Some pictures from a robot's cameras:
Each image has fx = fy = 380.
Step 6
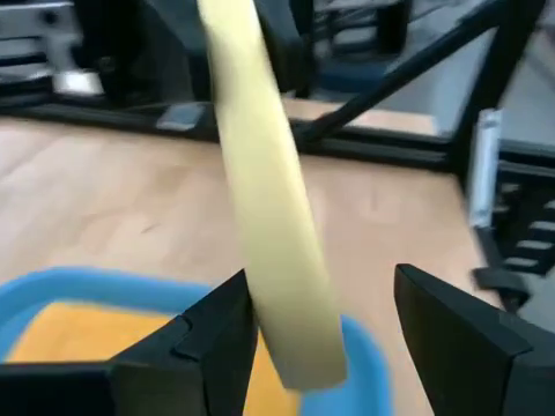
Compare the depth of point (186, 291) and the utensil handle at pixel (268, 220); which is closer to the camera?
the utensil handle at pixel (268, 220)
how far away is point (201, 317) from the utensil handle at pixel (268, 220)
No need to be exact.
26 mm
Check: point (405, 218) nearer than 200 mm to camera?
no
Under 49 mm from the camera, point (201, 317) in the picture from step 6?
no
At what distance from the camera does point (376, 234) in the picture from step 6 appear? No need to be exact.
447 mm
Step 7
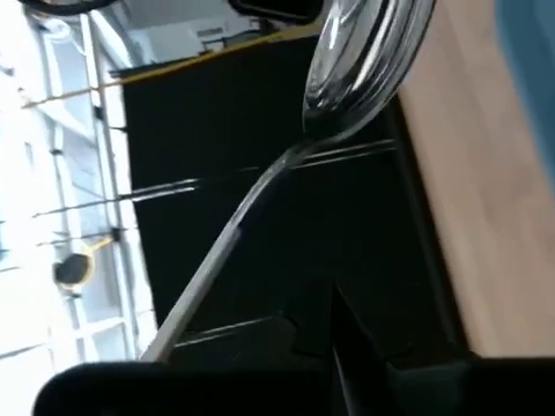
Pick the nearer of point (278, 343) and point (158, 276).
point (278, 343)
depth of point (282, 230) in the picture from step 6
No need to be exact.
87 mm
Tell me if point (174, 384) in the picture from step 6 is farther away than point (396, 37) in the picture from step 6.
no
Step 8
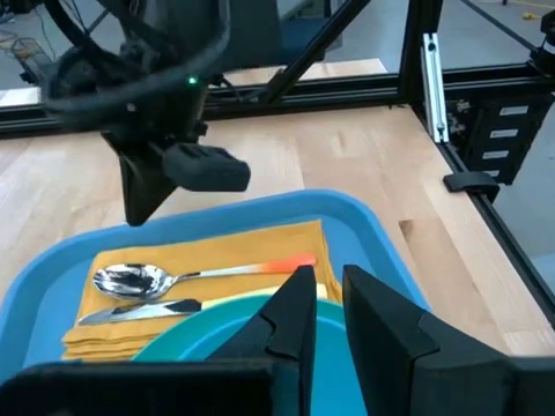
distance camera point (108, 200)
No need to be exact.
462 mm
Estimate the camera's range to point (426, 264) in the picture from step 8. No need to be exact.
359 mm
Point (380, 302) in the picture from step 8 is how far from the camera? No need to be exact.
79 mm
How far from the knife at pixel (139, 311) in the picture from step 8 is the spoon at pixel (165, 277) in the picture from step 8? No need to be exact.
38 mm
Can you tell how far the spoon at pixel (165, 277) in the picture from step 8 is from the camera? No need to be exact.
355 mm
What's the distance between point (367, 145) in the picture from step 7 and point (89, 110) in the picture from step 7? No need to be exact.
2573 mm
